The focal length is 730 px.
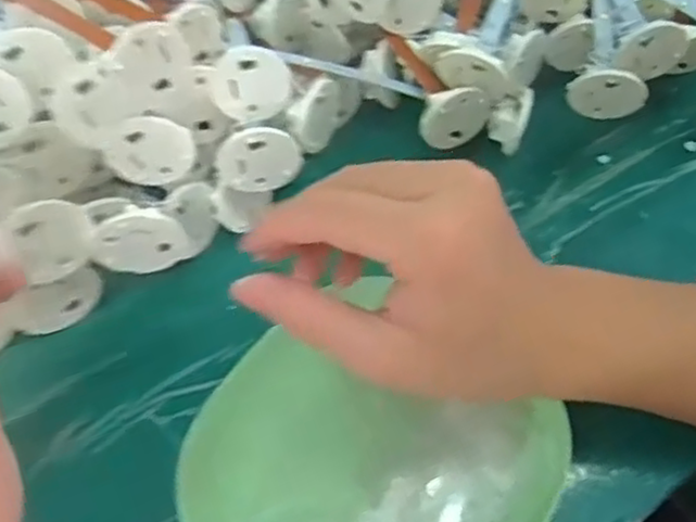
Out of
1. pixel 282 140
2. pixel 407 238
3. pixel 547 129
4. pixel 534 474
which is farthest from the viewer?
pixel 547 129

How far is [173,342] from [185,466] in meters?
0.109

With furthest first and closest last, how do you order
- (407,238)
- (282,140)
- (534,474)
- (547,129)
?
(547,129) → (282,140) → (534,474) → (407,238)

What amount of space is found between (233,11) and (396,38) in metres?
0.098

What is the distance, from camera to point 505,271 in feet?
0.842

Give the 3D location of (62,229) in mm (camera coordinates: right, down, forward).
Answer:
(-119, -15, 340)

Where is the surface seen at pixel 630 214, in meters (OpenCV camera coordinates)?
(0.152, -0.025, 0.375)

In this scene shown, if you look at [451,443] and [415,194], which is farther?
[451,443]

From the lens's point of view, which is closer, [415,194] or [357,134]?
[415,194]

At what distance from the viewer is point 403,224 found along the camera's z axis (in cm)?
24.5

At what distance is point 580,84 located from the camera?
0.352 metres

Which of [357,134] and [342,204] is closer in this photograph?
[342,204]

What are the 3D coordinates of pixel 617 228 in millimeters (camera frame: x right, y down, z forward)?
(146, -17, 379)

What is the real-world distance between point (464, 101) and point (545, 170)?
7.1 centimetres

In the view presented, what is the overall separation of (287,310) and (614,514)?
171mm

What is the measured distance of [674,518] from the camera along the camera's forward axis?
21.91 inches

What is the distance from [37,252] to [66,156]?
5.4cm

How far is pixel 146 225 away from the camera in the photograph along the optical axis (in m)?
0.350

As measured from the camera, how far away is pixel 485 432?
0.331 m

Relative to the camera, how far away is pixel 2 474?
248mm

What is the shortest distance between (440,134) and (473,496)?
0.575 ft

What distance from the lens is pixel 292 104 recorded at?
0.375 meters

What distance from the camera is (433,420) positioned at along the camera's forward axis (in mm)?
343
